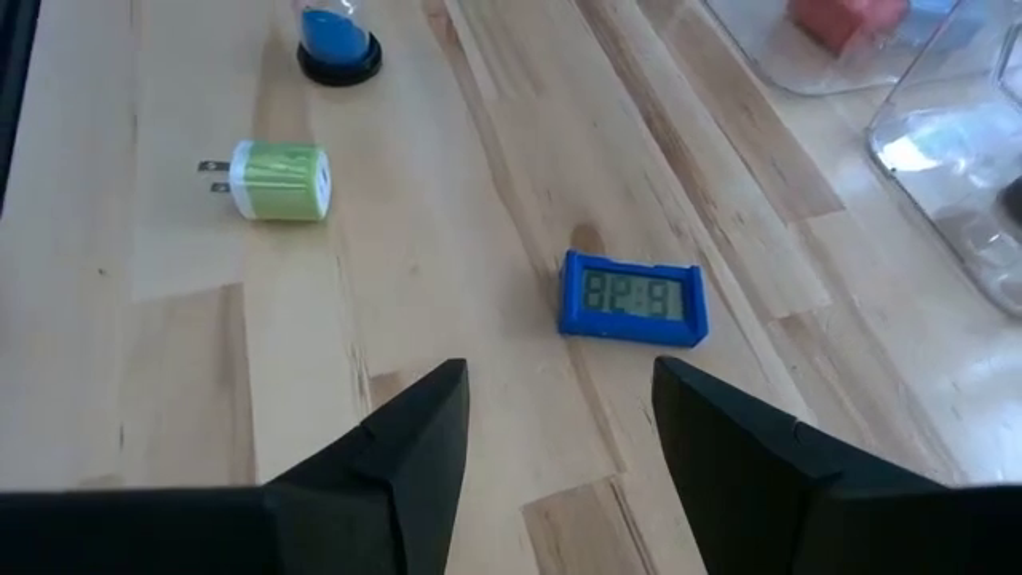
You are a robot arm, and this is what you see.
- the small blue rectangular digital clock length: 6.3 centimetres
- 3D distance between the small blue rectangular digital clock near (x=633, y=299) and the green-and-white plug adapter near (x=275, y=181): 16.0 centimetres
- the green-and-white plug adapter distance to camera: 21.6 centimetres
